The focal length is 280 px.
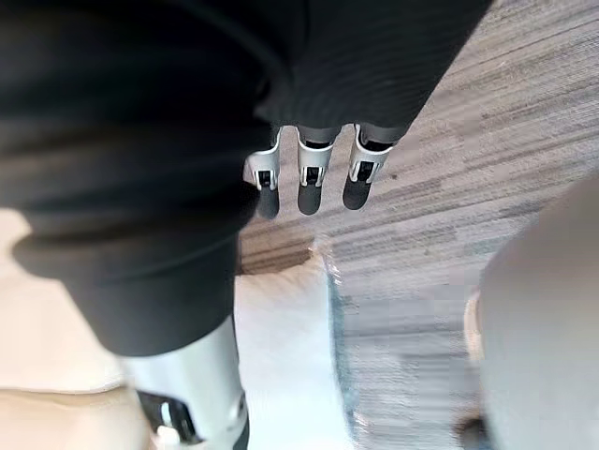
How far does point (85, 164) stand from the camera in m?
0.043

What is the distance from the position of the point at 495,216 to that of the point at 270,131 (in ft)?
1.810

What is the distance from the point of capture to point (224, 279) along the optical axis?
2.58 inches

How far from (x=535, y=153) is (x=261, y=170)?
531 millimetres

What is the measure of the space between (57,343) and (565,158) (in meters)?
0.850

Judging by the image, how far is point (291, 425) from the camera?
1.599 feet

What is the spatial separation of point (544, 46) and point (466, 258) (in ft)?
1.233

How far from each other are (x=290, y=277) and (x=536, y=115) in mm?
508

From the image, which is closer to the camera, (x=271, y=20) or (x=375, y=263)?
(x=271, y=20)

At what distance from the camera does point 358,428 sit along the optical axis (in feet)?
1.923

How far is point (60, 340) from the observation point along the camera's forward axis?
0.432m

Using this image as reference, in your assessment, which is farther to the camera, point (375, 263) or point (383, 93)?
point (375, 263)

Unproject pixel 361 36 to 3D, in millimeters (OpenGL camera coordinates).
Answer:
(15, 43, -60)

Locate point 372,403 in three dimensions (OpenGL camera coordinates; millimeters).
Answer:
(162, -340, -577)

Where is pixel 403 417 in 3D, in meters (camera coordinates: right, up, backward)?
(0.216, -0.351, -0.549)

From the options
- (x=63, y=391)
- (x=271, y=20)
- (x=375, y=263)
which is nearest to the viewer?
(x=271, y=20)

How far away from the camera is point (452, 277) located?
20.39 inches

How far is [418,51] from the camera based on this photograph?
6.7 centimetres

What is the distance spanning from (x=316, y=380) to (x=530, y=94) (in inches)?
24.55

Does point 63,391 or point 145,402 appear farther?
point 63,391

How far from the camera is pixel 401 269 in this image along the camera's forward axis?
560 millimetres

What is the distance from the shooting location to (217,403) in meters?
0.073

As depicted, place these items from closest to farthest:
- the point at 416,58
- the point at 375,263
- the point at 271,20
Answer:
the point at 271,20
the point at 416,58
the point at 375,263
